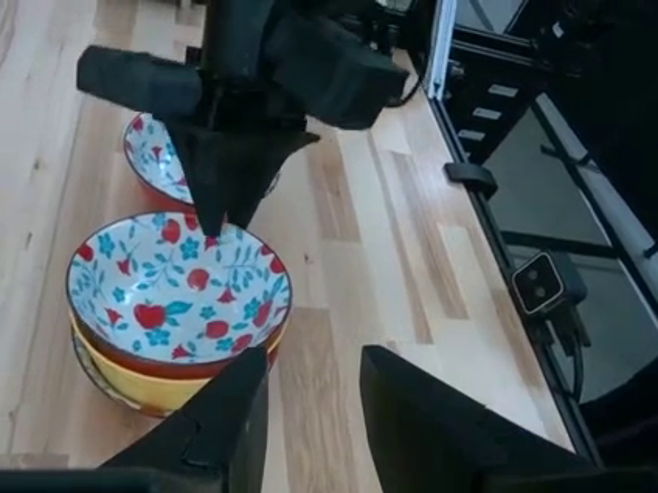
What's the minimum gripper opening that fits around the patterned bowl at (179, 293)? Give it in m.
Approximately 0.116 m
